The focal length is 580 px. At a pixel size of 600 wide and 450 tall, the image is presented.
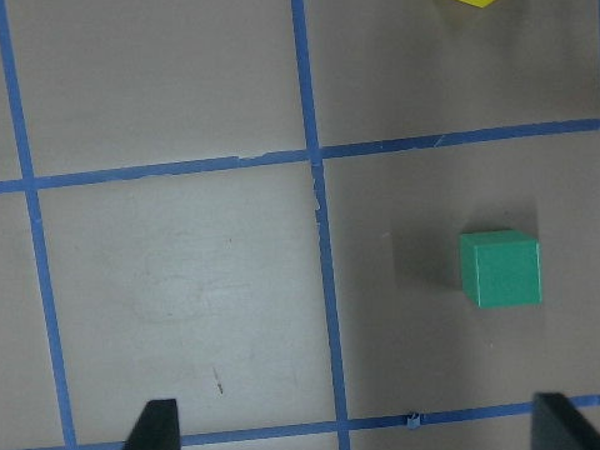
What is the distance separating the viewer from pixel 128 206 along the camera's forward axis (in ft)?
1.59

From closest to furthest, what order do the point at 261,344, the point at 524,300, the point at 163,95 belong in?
1. the point at 524,300
2. the point at 163,95
3. the point at 261,344

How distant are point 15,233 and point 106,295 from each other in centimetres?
9.2

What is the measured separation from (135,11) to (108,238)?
0.19 metres

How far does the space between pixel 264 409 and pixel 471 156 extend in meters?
0.28

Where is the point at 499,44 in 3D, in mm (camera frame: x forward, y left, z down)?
(457, -159, -145)

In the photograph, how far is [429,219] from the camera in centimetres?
48.1

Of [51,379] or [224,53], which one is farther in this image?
[51,379]

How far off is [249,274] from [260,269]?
11mm

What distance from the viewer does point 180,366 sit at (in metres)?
0.51

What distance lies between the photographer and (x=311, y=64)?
463mm

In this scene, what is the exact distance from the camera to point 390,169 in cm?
47.5

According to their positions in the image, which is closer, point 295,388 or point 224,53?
point 224,53

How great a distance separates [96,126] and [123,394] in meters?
0.23

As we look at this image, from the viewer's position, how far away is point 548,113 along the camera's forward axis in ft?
1.52

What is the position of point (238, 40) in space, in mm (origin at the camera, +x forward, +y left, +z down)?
(461, 50, -148)

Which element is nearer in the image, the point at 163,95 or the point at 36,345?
the point at 163,95

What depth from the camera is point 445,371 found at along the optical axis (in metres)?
0.50

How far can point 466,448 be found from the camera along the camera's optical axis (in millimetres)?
514

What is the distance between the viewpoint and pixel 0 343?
1.668ft

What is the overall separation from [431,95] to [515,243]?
13.4 centimetres

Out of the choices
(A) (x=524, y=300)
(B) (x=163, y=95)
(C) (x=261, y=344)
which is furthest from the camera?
(C) (x=261, y=344)

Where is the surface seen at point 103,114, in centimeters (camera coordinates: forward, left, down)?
(47.3, 16.1, -9.1)
